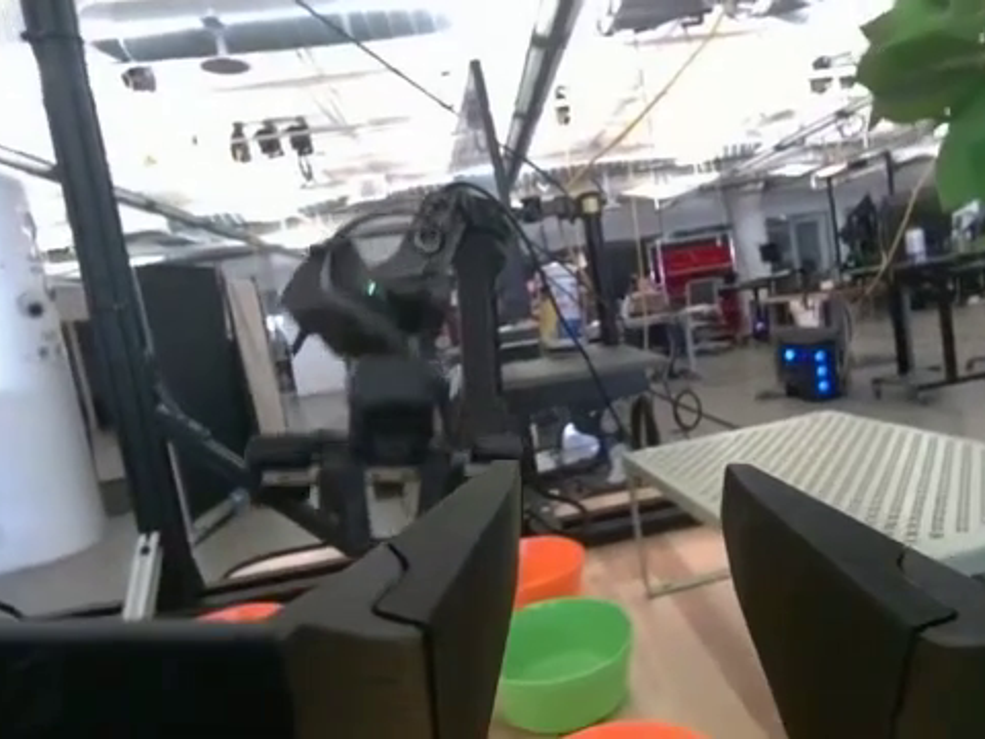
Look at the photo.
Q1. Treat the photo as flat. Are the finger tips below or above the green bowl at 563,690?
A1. above

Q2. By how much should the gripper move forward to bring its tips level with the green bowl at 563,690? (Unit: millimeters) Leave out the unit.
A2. 232

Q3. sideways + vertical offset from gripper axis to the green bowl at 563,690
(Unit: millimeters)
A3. left by 10 / down by 283

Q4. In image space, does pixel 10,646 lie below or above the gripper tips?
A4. below

